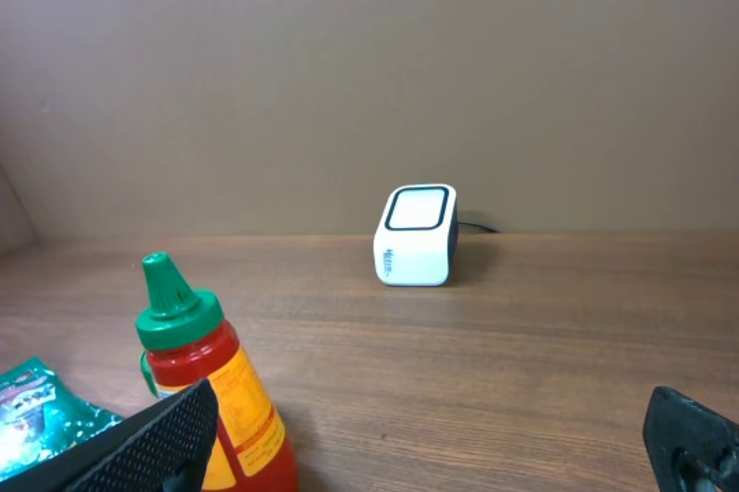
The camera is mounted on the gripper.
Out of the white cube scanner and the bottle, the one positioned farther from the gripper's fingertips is the white cube scanner.
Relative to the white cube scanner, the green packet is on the left in the image.
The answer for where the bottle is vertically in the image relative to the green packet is up.
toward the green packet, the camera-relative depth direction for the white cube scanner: closer
